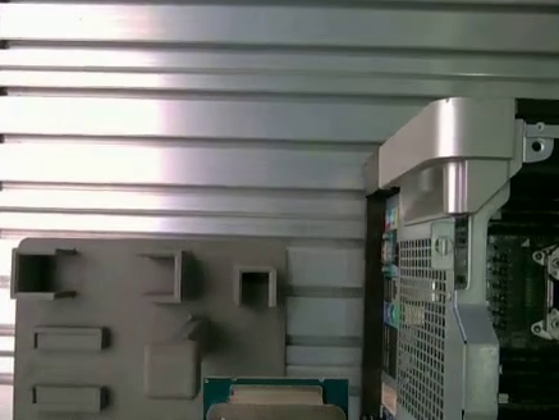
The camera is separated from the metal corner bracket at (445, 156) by twenty-six centimetres.
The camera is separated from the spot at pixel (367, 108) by forty-three centimetres.
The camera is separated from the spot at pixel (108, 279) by forty centimetres.
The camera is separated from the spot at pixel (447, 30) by forty-four centimetres.
